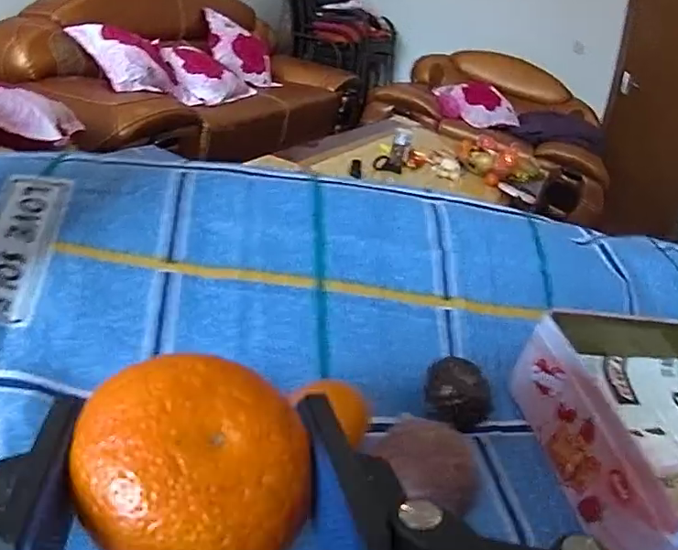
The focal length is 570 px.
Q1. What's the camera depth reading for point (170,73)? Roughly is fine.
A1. Roughly 214 cm.

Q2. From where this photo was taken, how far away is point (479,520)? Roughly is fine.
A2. Approximately 22 cm.

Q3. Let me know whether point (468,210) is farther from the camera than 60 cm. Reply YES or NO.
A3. NO

